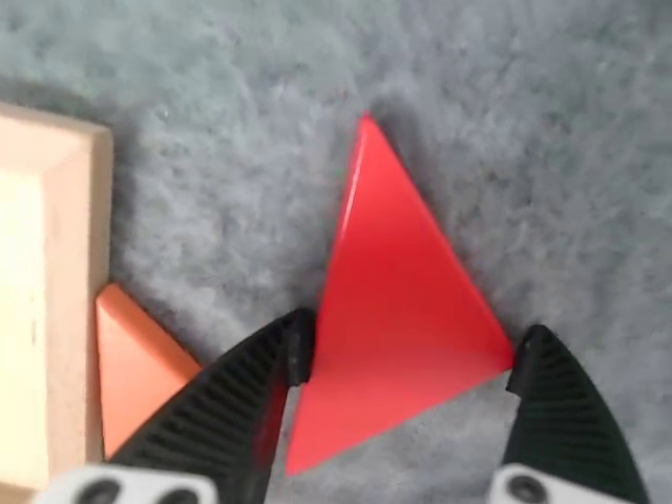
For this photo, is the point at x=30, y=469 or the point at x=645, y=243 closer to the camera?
point at x=645, y=243
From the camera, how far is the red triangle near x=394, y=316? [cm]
10.8
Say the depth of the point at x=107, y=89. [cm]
9.8
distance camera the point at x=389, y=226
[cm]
9.9
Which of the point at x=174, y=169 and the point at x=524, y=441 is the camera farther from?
point at x=174, y=169
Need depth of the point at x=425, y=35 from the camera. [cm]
9.2
